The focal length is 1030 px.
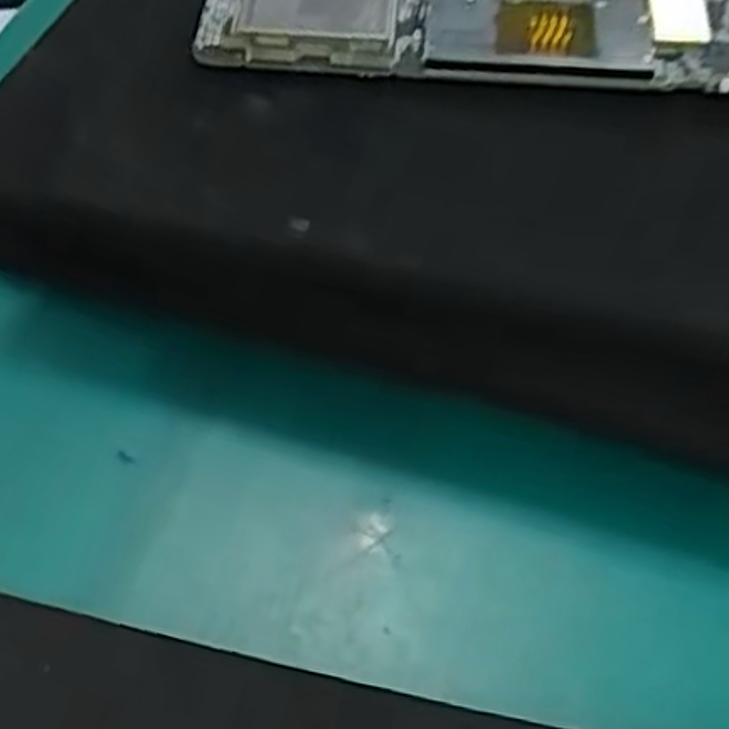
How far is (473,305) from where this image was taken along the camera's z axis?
24.9 cm

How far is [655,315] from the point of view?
24.6cm

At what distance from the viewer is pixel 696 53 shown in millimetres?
285

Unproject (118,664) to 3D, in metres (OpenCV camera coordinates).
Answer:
(-0.051, 0.062, 0.204)

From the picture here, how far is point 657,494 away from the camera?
0.271 metres

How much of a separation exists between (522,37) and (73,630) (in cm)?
18.6

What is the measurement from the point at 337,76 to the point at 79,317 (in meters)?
0.093

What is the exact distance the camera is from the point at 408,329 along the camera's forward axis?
0.257 metres

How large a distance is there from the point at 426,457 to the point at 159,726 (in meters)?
0.102

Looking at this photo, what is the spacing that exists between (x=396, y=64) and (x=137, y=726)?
0.180 meters

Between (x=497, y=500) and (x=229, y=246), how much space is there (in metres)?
0.093

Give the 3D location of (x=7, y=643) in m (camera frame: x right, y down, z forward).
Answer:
(-0.074, 0.058, 0.201)

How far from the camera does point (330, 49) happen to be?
277 millimetres

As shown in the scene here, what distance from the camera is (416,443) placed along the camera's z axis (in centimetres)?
26.8

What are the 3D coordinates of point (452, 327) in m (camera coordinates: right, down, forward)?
(0.020, -0.008, 0.255)

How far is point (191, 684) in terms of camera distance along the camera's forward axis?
0.204 meters

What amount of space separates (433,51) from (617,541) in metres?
0.133

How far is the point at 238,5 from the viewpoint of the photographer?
0.953ft
